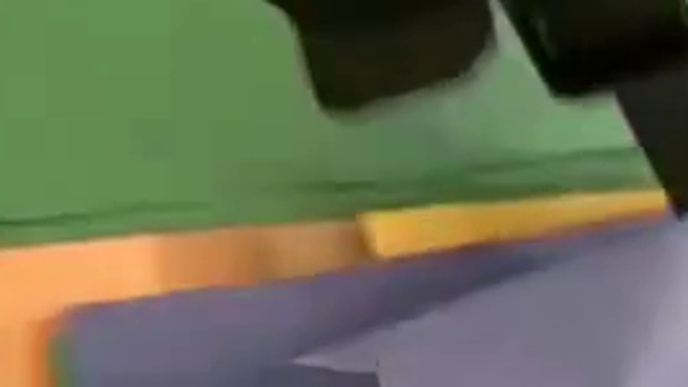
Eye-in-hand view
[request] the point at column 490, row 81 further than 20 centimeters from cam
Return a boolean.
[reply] true
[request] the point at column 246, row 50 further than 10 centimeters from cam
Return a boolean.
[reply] true
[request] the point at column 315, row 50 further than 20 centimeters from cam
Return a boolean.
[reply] false
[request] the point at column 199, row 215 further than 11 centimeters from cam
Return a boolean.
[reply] true
